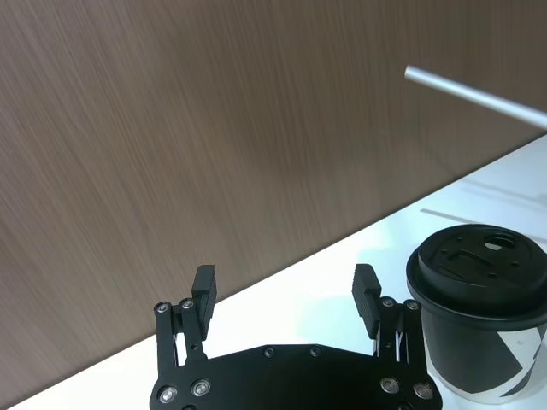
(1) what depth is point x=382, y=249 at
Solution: ~427 millimetres
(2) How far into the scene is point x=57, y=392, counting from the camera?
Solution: ~353 millimetres
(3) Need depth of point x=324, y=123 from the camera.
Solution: ~408 millimetres
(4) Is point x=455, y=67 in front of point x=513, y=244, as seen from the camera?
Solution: nope
